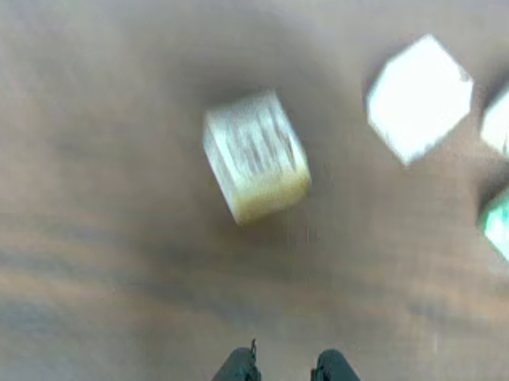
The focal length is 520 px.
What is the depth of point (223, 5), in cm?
25.8
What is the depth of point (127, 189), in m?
0.216
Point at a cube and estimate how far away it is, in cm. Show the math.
Pixel: (420, 95)
Opposite edges: (378, 134), (456, 62)
Span in pixels = √((456 − 378)² + (134 − 62)²) = 106 px
Physical span ≈ 4.7 cm
Distance = focal length × physical span ÷ span in pixels = 520 × 4.7 ÷ 106 = 23.1 cm
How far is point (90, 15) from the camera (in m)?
0.242
